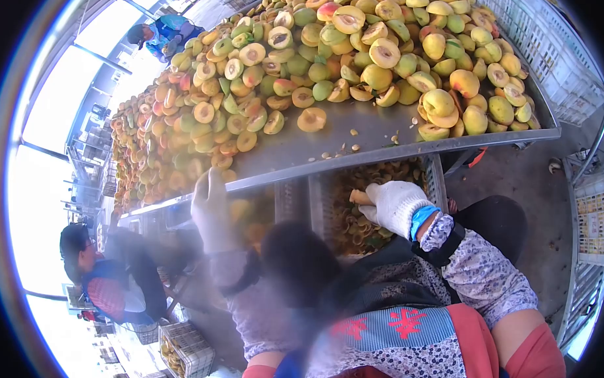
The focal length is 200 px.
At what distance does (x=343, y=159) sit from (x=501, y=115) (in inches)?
13.16

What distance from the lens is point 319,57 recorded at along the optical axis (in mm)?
377

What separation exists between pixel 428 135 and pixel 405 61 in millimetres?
148

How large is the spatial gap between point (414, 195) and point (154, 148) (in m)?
0.786

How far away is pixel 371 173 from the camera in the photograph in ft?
2.017

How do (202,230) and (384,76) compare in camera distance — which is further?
(384,76)

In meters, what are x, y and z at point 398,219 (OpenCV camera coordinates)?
(0.141, 0.044, 0.269)

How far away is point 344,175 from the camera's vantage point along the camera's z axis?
632 millimetres

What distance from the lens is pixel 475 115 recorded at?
232 millimetres

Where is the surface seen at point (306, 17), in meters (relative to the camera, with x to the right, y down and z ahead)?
(-0.001, -0.412, 0.356)

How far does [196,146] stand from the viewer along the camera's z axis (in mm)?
485

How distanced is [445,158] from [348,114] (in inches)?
15.67

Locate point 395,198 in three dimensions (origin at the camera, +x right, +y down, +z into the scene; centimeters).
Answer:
(14.1, 1.4, 28.2)

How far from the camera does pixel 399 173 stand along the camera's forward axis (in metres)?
0.574

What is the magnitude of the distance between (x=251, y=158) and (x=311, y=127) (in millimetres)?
177

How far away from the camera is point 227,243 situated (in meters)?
0.286

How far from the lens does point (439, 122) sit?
0.279 meters

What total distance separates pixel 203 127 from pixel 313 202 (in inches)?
14.25

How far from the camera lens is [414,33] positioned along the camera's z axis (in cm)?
30.0
